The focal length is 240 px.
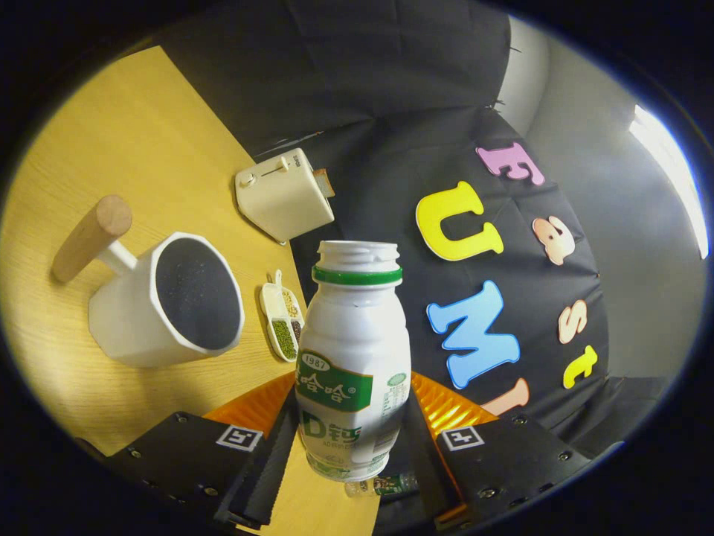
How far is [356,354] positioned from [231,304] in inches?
3.94

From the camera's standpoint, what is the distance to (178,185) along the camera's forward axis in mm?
245

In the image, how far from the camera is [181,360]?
0.334 ft

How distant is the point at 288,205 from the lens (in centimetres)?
44.2

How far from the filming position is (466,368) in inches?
25.87

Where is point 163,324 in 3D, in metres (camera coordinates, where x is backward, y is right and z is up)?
(-0.080, -0.085, -0.027)

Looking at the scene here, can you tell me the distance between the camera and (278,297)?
16.21 inches

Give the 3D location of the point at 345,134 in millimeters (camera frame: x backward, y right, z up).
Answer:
(-866, -44, 632)

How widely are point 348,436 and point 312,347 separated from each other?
0.056 metres

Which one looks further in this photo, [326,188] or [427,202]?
[427,202]

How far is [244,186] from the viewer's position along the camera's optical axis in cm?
41.6

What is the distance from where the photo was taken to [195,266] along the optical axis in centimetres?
13.9

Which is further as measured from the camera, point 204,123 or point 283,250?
point 283,250

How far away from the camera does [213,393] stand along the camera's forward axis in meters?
0.178

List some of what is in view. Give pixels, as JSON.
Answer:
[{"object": "wooden peg handle", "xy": [93, 236]}]

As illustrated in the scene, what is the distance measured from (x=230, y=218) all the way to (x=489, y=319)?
30.38 inches

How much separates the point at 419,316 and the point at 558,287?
0.575m

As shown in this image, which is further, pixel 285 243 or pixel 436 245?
pixel 436 245
